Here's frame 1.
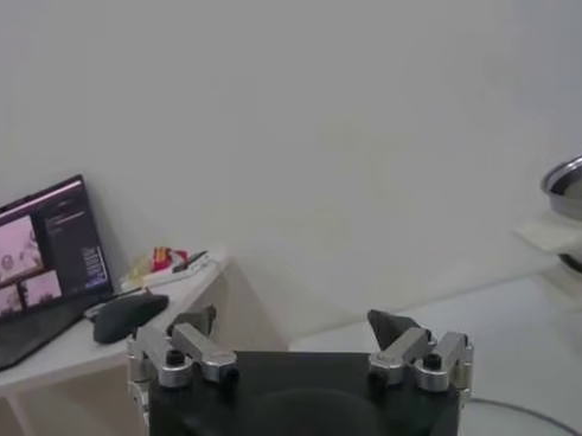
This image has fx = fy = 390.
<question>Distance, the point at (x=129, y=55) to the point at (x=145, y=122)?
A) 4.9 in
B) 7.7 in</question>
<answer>A</answer>
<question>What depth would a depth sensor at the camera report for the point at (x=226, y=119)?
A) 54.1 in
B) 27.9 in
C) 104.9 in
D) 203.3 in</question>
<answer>B</answer>
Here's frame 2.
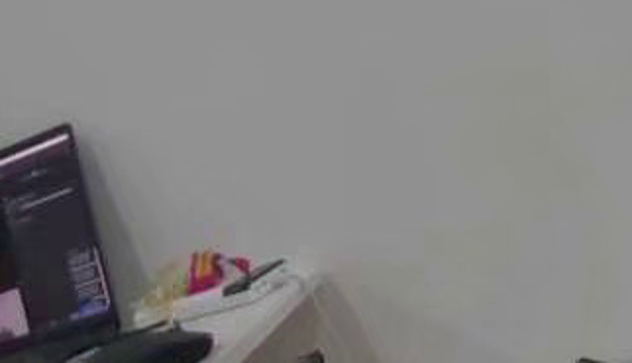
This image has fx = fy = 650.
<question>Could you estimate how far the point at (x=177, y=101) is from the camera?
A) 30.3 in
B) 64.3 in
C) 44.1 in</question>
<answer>A</answer>
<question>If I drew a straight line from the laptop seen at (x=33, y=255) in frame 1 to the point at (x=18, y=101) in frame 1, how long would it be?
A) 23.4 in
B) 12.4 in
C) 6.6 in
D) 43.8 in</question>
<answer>B</answer>
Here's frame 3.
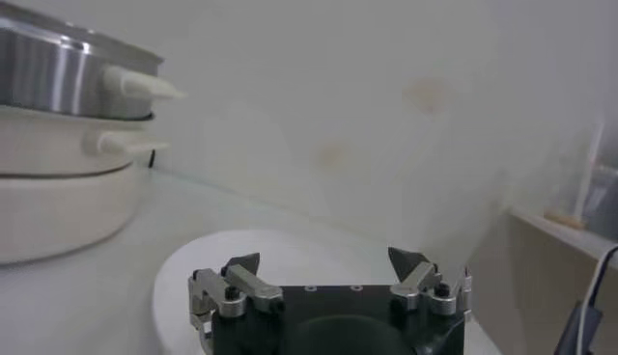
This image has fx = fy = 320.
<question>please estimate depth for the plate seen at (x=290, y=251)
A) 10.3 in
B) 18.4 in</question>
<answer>B</answer>
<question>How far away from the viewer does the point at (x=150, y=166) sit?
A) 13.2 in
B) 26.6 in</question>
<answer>B</answer>
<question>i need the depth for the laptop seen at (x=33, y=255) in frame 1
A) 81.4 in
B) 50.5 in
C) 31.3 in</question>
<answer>C</answer>
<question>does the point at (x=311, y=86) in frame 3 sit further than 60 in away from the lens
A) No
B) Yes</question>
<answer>A</answer>
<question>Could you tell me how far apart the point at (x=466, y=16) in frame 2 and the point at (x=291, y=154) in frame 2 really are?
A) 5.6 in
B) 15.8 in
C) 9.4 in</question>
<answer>C</answer>
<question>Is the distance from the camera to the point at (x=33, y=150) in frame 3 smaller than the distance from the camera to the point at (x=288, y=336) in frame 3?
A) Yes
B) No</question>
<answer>B</answer>
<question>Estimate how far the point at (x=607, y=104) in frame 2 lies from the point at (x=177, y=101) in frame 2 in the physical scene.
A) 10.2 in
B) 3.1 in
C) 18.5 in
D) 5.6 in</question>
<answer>C</answer>
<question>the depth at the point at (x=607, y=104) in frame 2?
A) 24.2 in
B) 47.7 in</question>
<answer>A</answer>
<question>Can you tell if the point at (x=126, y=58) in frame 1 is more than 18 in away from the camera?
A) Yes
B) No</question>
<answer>A</answer>
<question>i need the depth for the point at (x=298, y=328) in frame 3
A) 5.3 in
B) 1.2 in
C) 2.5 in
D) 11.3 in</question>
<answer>A</answer>
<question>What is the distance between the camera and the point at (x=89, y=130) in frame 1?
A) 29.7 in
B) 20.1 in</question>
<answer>A</answer>
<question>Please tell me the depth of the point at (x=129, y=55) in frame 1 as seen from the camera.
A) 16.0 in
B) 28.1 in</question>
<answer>B</answer>
